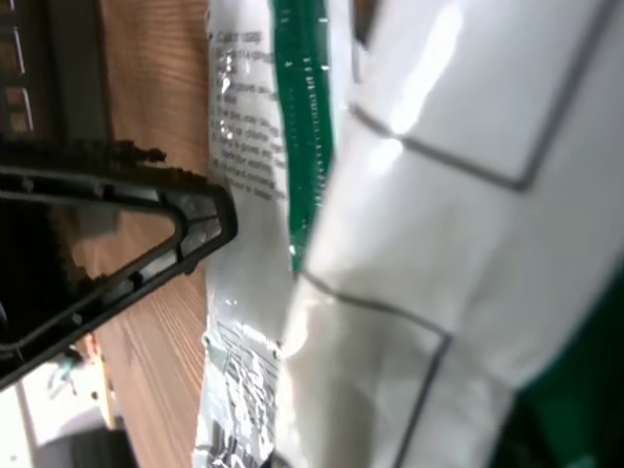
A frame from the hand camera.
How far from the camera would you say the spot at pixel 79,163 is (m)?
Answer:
Its depth is about 0.119 metres.
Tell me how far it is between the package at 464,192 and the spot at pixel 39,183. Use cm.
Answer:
About 10.2 centimetres, straight-line.
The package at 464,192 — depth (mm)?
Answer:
The camera is 64 millimetres from the package at 464,192.
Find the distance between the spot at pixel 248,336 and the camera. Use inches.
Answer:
5.0 inches, roughly.
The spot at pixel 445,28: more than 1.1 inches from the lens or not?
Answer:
yes
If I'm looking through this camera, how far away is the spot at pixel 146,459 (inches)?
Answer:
That's 16.9 inches.
